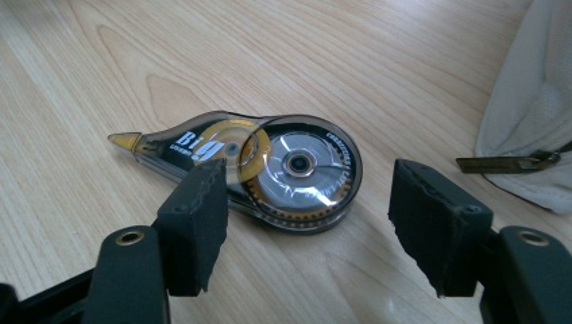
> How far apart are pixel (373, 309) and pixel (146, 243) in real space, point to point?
Roughly 7.8 cm.
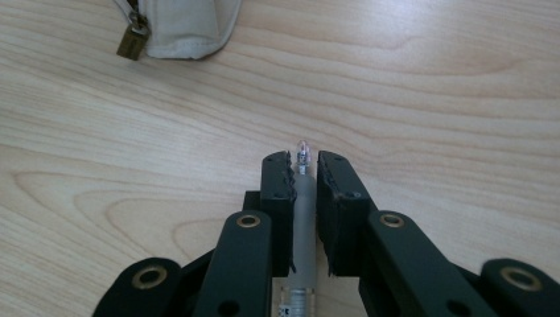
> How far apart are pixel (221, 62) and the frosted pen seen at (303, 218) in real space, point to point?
Roughly 9.3 cm.
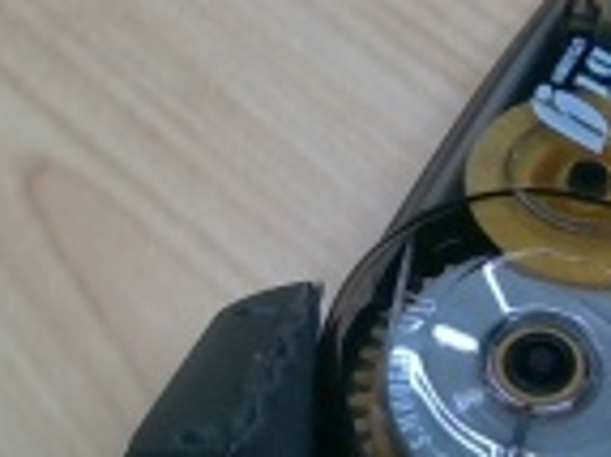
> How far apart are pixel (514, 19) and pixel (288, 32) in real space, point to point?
Roughly 3.6 cm.
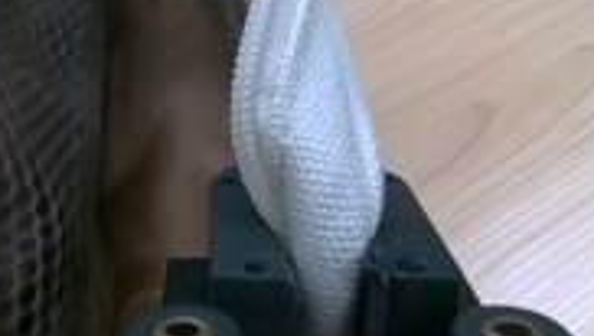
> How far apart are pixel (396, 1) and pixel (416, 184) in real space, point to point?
Roughly 7.6 cm.
